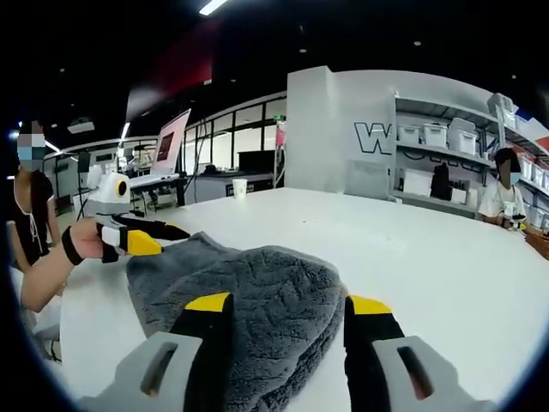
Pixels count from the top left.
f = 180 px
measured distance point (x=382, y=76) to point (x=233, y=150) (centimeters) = 372
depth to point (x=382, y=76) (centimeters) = 181
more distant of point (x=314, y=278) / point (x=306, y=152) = point (x=306, y=152)
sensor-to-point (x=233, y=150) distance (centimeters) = 429
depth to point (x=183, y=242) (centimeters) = 25
